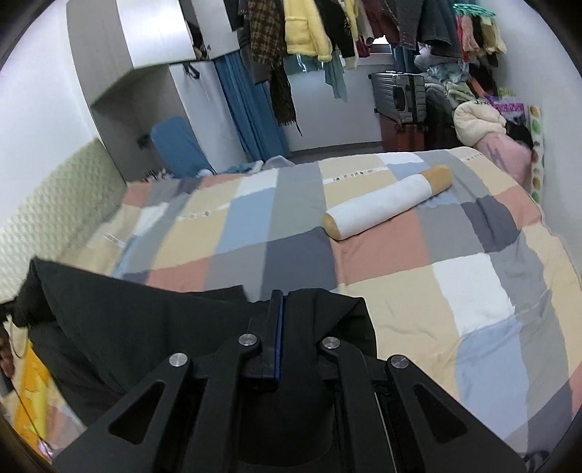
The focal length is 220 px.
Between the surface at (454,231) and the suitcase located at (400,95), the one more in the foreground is the surface at (454,231).
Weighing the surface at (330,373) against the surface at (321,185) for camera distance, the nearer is the surface at (330,373).
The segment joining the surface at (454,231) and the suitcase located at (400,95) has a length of fifty-four inches.
